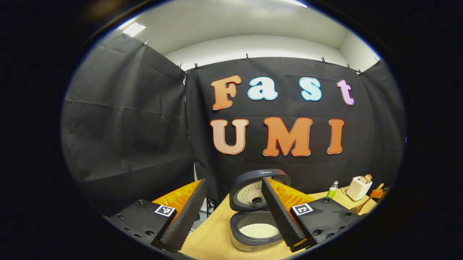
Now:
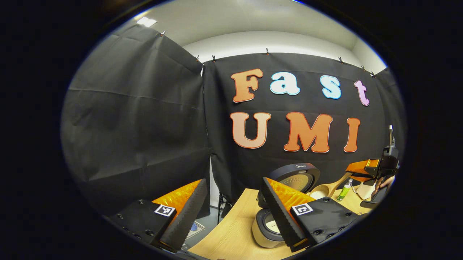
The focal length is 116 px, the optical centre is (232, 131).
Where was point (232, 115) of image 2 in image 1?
[212, 123]
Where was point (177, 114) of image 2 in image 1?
[158, 123]
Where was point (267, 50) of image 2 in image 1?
[246, 56]
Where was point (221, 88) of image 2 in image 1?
[202, 96]
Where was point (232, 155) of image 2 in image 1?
[215, 161]
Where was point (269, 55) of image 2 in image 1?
[248, 60]
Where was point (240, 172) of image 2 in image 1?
[223, 178]
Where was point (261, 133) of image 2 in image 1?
[239, 139]
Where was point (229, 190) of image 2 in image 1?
[216, 194]
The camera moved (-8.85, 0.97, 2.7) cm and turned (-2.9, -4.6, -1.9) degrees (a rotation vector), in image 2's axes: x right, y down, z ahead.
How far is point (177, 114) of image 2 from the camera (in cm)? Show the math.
Match in image 1: (158, 123)
Lens distortion: too large to triangulate
Estimated depth ≈ 68.6 cm
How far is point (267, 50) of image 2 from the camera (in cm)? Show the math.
Match in image 1: (246, 56)
Lens distortion: too large to triangulate
Estimated depth ≈ 79.1 cm
